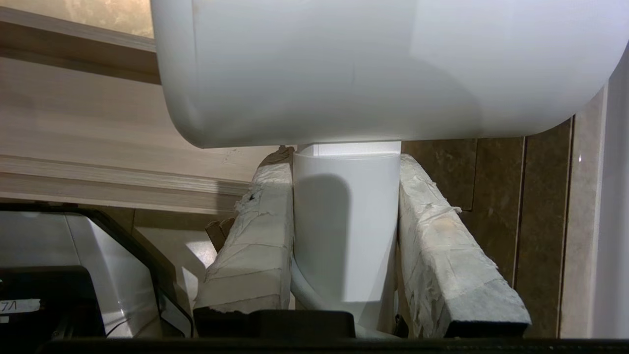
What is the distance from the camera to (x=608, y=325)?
1.102 ft

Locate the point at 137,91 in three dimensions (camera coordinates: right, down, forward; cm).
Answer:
(-29.2, -14.3, 51.6)

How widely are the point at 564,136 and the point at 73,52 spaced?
0.652 meters

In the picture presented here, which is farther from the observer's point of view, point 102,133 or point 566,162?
point 102,133

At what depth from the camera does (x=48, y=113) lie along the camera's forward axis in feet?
1.583

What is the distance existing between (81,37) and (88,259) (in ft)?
1.133

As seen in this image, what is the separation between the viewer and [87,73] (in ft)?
1.625

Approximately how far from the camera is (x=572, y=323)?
1.126 feet

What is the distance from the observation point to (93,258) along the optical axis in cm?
52.0

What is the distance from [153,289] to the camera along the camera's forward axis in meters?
0.565

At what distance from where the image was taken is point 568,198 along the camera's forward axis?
35.2 cm

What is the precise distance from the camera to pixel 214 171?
55.1cm

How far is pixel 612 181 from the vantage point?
34.9 cm

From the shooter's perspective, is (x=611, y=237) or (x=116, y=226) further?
(x=116, y=226)

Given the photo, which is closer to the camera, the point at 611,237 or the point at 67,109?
the point at 611,237

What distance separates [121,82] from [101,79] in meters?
0.029

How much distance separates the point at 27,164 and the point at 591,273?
762mm

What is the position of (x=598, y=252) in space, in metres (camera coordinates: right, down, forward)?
(0.312, 0.081, 0.346)

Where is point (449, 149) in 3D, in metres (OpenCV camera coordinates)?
(0.234, -0.052, 0.553)

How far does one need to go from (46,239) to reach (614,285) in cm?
77.3

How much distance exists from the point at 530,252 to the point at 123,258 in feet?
2.004
